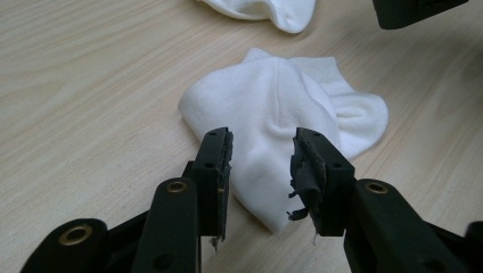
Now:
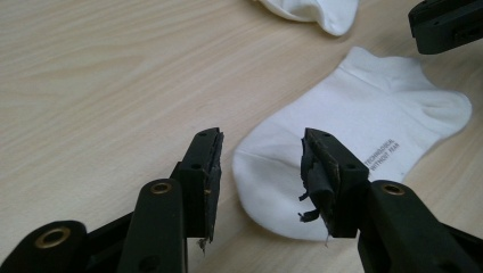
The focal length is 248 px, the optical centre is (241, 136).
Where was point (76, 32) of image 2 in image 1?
out of view
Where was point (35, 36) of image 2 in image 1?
out of view
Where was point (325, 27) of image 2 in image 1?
[279, 25]
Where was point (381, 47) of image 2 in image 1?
[347, 40]
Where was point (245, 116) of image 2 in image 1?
[184, 144]
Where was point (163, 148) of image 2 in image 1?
[80, 197]
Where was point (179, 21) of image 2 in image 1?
[110, 33]
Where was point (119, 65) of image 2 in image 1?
[31, 96]
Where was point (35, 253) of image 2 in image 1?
on the gripper
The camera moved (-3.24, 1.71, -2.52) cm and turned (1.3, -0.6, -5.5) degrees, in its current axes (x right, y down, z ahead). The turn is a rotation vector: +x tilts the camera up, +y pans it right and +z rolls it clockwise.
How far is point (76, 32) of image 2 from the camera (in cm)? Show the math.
Same point in image 1: out of view, so can't triangulate
Depth ≈ 17.8 cm
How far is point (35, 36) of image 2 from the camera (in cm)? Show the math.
Same point in image 1: out of view, so can't triangulate
Depth ≈ 17.1 cm
